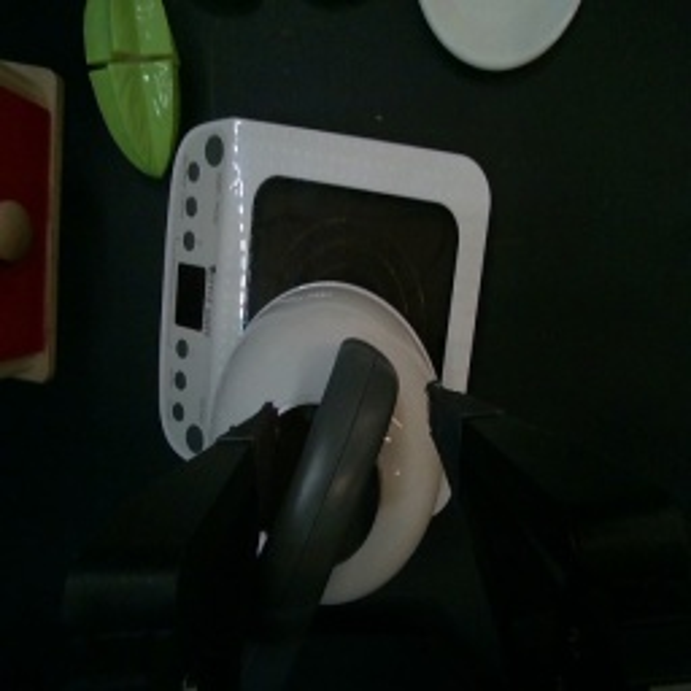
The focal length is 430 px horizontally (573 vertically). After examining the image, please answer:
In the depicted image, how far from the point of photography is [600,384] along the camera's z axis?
0.233 meters

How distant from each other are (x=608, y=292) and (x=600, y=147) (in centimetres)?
5.8

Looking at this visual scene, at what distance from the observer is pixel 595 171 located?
0.221 meters

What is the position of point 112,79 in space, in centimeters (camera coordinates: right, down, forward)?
(-12.9, -11.1, 23.1)

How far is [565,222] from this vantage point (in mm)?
225

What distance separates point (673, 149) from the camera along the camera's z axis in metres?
0.216

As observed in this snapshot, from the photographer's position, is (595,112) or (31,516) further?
(31,516)

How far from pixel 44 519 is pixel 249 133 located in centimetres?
23.7

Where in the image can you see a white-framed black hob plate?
(433, 206)

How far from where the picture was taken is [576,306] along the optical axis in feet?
0.750

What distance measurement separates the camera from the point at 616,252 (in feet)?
0.736

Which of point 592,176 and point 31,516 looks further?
point 31,516

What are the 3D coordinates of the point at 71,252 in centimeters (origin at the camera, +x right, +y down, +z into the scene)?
(-17.2, -4.5, 26.3)

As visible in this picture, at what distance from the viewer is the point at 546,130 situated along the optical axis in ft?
0.725

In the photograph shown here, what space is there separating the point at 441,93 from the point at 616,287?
0.123 meters

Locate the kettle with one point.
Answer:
(346, 406)

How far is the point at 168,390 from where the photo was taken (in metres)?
0.254

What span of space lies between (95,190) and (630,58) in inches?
11.95
